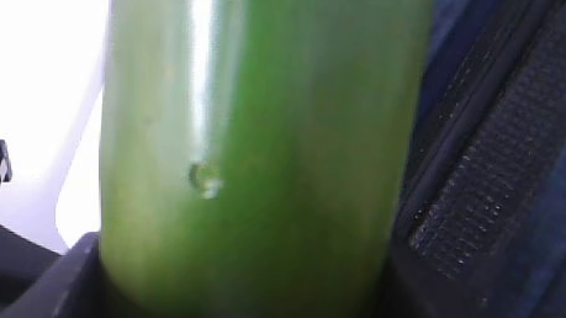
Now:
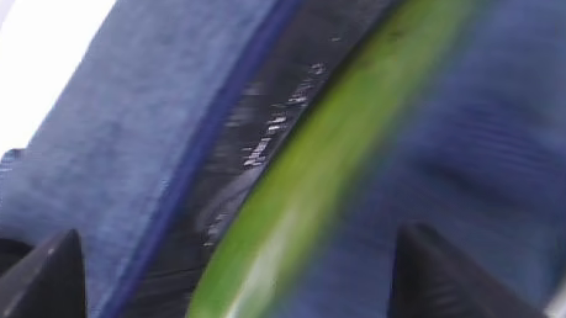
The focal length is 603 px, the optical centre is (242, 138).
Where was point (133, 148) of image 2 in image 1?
hidden
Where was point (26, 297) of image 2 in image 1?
on the gripper
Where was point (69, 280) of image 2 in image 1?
on the gripper
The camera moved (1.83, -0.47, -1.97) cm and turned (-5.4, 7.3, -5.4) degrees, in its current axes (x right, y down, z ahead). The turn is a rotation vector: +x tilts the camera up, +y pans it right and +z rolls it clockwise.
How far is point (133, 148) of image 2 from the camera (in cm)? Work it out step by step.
In image 1: hidden, so can't triangulate
Depth ~ 16.1 cm
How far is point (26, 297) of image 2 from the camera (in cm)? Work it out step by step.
In image 1: it moves with the camera, so can't triangulate
Depth ~ 9.0 cm
